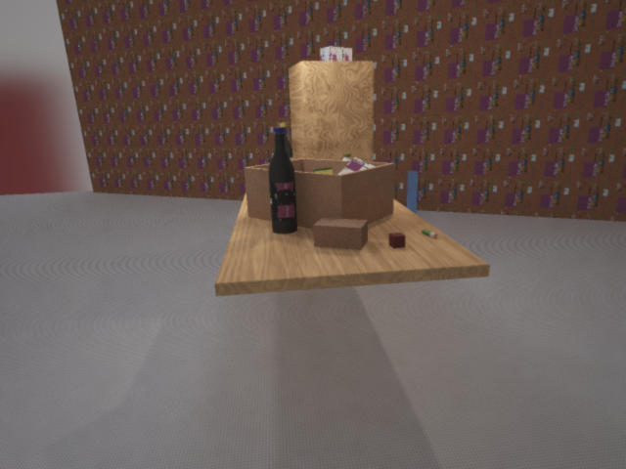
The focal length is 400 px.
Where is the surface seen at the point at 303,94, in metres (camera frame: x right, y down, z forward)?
(-0.038, -0.577, 1.655)

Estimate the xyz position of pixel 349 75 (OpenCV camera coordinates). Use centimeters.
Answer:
(15.3, -66.5, 168.3)

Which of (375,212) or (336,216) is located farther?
(375,212)

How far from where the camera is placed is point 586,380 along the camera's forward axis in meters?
1.444

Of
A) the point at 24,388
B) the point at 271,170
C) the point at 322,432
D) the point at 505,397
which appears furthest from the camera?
the point at 24,388

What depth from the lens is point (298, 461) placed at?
1150 mm

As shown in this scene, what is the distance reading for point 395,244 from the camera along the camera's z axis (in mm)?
1020

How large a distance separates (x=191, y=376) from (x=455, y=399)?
3.179 feet

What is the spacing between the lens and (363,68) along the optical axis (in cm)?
169.0

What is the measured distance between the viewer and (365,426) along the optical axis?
4.166ft

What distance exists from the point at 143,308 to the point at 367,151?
4.605 ft

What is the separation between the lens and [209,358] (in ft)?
5.446

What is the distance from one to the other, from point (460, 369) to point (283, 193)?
979 millimetres

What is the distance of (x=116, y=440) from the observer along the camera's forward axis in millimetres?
1251

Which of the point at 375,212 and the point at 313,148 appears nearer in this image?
the point at 375,212

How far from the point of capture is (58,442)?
1251 mm

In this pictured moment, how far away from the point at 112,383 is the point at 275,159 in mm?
1083
